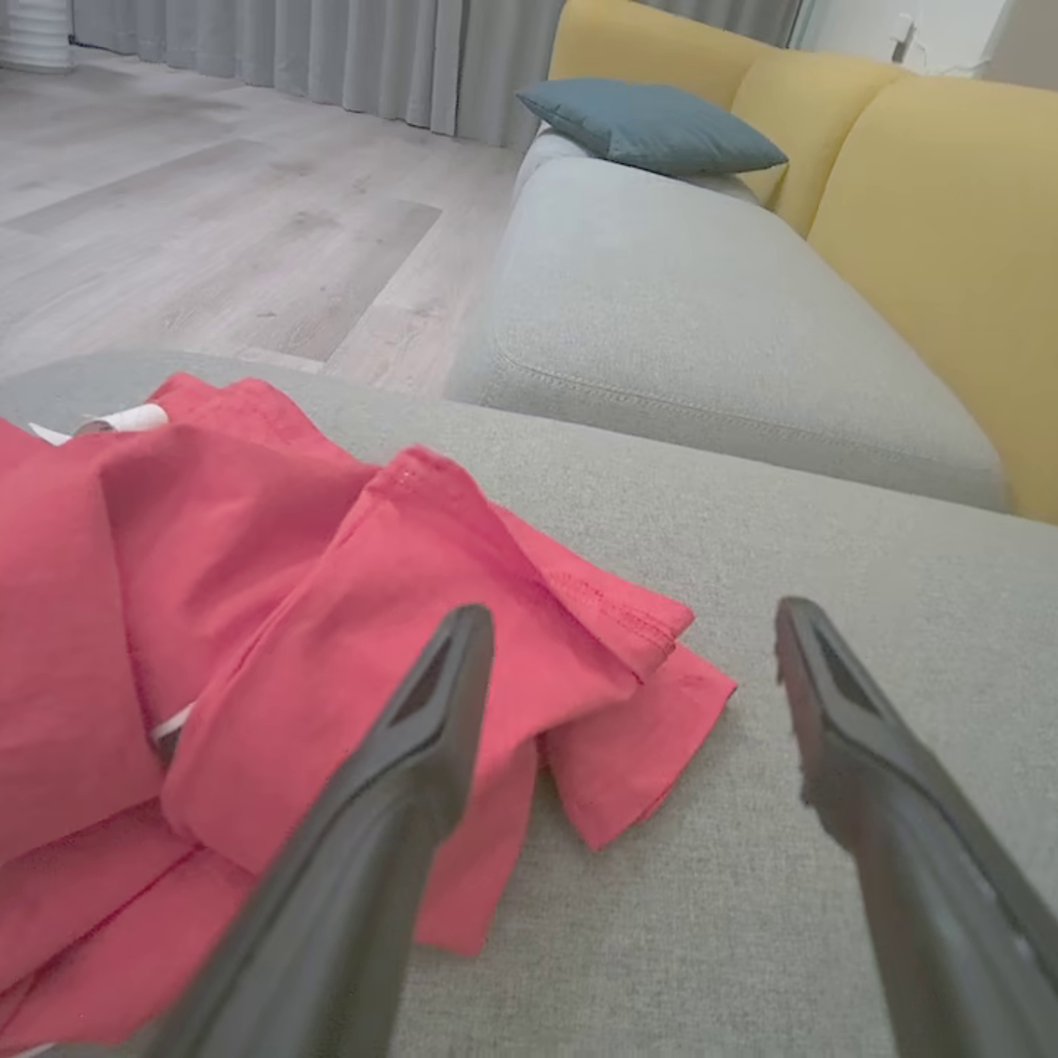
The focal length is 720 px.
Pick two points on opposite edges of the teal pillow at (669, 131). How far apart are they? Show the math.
True size ≈ 64.8 cm
Edge pixels: (520, 91), (786, 163)
Size in pixels = √((786 − 520)² + (163 − 91)²) = 276 px
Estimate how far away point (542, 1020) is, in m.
0.189
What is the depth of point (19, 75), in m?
2.323
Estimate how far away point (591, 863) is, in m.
0.223
